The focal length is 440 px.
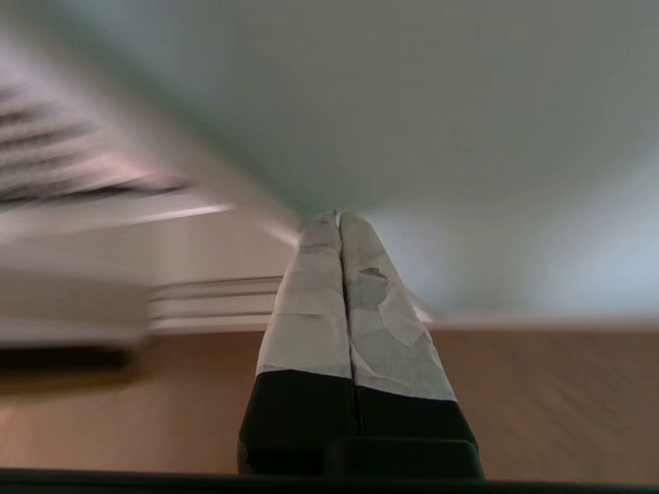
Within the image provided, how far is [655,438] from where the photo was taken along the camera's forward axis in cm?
76.0

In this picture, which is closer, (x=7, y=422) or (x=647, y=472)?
(x=647, y=472)

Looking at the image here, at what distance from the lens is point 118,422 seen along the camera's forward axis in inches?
39.47

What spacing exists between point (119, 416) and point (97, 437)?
77mm

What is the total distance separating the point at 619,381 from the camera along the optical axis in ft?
2.587

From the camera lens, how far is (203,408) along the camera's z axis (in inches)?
38.10

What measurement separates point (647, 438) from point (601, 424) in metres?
0.065

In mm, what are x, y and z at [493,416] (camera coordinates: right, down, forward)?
(294, 307, 821)

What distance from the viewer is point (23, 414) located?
107.3 centimetres

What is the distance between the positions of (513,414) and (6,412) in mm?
1219

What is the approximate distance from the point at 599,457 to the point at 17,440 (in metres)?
1.293

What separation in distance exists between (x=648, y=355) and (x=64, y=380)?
3.438ft

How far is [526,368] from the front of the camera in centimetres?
82.7

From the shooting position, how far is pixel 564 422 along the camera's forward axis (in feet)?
2.601

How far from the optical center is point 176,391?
3.257 feet

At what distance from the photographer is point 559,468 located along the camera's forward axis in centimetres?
77.7

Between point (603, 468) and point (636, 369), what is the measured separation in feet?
0.572

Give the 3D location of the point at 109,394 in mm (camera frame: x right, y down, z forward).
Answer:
(-532, 357, 1025)

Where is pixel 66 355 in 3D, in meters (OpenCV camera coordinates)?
(-0.528, 0.218, 0.845)
